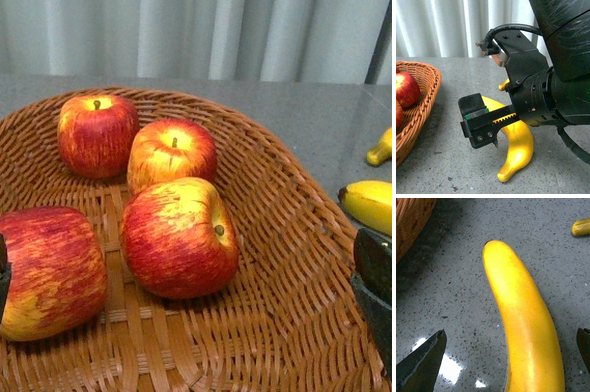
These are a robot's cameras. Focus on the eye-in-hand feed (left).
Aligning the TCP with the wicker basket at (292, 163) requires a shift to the right.
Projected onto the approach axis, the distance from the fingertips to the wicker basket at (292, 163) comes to 16.9 cm.
